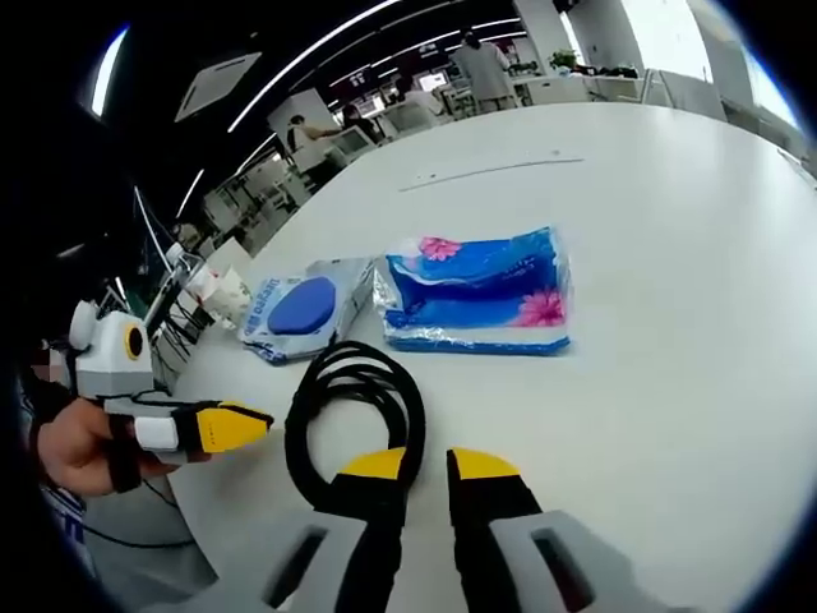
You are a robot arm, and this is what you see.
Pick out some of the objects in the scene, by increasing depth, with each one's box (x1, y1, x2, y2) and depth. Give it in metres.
coiled black cable: [285, 341, 426, 507]; 0.179 m
blue tissue pack: [374, 227, 569, 355]; 0.191 m
blue tissue pack: [237, 258, 373, 365]; 0.272 m

